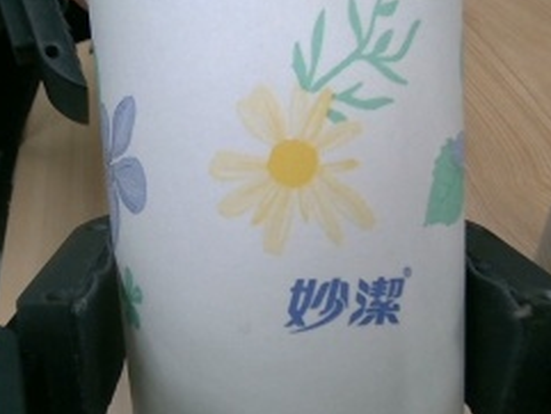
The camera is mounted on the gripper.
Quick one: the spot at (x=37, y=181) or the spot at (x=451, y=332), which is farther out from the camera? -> The spot at (x=37, y=181)
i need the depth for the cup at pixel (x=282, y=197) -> Roughly 6.3 centimetres
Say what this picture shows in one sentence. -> A white paper cup printed with flowers and blue Chinese characters sits between the dark jaws of a gripper, with a wood-grain surface behind it.
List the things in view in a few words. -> floral paper cup, dark gripper jaws, wood-grain surface
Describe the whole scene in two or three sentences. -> A white cup fills the middle of the view, decorated with a yellow daisy-like flower, a bluish-purple flower, green leaves and blue Chinese characters. Dark gripper jaws are on its left and right sides. Behind it is a light brown wood-grain surface, with a dark area at the upper left.
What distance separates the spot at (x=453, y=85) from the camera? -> Roughly 7.0 centimetres
